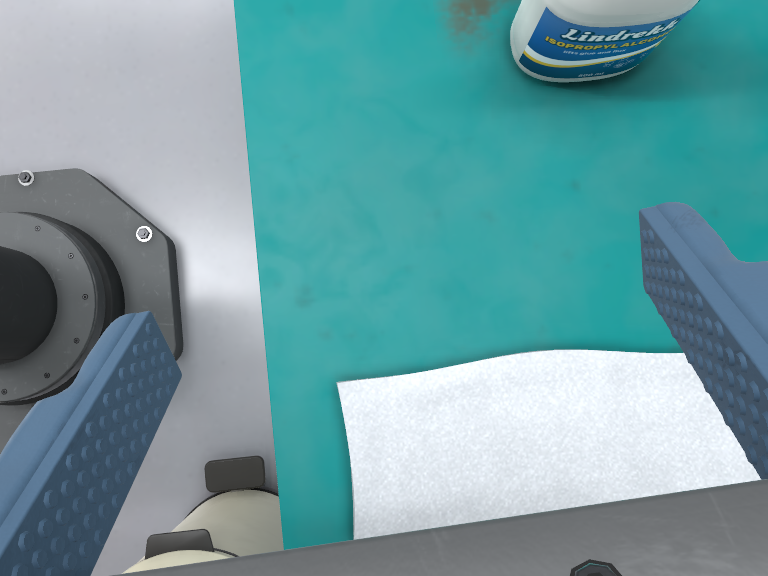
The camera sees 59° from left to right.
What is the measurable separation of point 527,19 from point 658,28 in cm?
6.5

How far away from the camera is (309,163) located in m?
0.39

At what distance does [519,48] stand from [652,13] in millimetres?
80

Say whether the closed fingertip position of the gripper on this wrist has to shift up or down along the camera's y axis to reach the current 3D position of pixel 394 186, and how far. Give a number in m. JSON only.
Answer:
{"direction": "up", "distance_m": 0.061}

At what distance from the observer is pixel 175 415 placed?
43.90 inches

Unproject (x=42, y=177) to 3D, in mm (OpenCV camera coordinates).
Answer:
(-558, -181, 1099)

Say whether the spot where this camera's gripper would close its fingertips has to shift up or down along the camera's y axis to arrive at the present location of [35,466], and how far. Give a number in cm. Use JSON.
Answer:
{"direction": "down", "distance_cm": 2.8}

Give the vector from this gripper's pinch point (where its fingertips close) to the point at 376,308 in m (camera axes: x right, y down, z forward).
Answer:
(-0.006, 0.009, 0.229)

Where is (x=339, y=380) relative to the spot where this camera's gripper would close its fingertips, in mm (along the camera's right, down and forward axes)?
(-27, 50, 226)

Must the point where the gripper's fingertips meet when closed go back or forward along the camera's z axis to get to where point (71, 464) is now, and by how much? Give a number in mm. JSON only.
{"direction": "back", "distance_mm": 37}

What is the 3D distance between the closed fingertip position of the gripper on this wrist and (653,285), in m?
0.06

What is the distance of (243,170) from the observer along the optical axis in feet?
3.78

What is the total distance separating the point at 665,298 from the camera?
0.432 ft

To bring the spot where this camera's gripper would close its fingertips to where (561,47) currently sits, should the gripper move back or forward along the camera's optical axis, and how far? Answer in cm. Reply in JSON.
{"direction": "forward", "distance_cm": 19.3}

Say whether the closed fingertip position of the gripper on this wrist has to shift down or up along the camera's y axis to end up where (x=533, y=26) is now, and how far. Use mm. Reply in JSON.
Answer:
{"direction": "up", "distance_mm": 138}

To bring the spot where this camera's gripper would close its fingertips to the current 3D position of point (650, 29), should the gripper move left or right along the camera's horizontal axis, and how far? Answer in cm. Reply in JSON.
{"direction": "right", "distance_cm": 12.9}

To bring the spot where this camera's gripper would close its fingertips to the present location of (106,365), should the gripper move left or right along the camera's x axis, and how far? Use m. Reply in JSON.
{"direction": "left", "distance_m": 0.059}

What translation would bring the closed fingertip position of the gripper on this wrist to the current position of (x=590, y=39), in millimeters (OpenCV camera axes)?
(101, -126, 181)

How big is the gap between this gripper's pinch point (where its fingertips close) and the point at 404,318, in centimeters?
23.0

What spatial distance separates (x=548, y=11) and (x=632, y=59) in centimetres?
7.3
